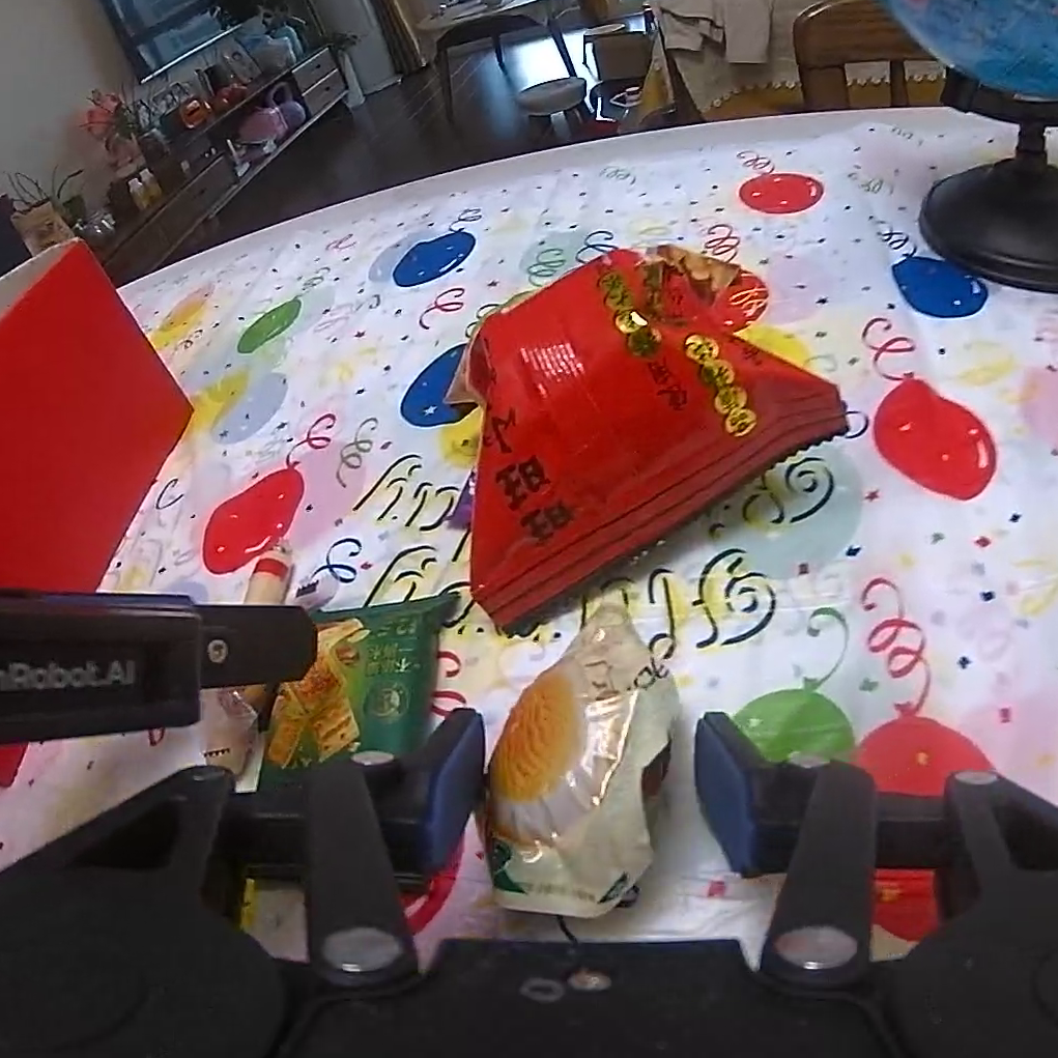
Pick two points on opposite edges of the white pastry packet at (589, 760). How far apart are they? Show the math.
True size ~ 3.0 cm
Edge pixels: (498, 742), (663, 775)
Size in pixels = sqrt((663 - 498)**2 + (775 - 742)**2) = 168 px
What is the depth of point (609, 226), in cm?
34.1
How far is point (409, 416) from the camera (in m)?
0.278
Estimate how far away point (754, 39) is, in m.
1.400
